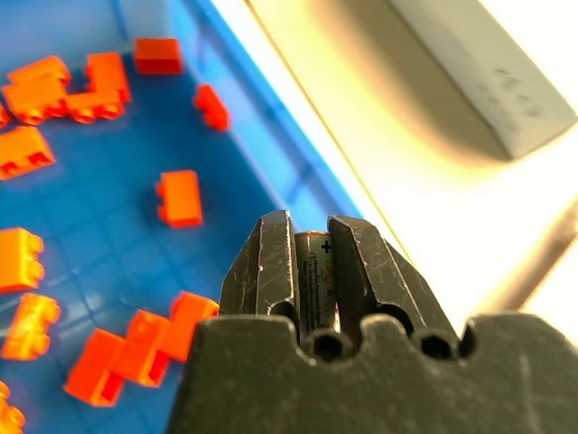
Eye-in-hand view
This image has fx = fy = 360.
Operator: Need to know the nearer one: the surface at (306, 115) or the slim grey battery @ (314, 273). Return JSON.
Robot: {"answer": "slim grey battery @ (314, 273)"}
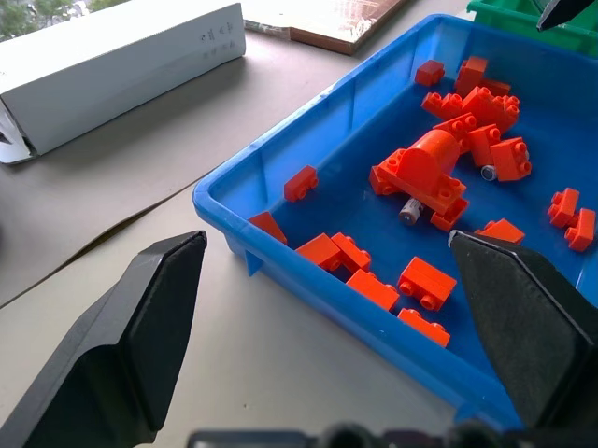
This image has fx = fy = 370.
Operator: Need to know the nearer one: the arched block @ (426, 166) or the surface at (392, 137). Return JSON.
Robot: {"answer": "arched block @ (426, 166)"}
